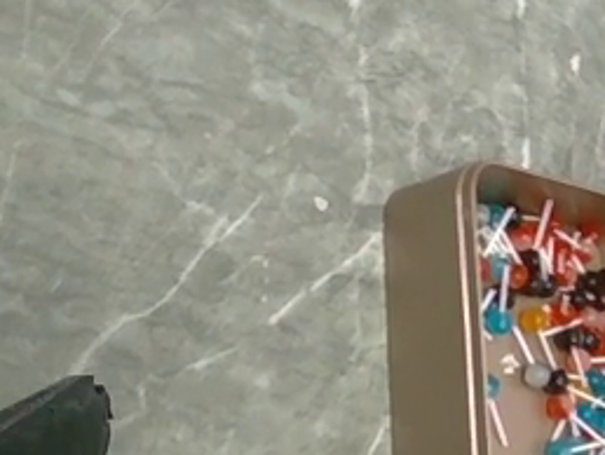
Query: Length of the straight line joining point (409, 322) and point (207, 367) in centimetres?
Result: 10.5
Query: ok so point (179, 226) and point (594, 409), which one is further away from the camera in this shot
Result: point (594, 409)
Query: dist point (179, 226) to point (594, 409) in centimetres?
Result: 27.4
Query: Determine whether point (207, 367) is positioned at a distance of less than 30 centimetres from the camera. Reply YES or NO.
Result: NO
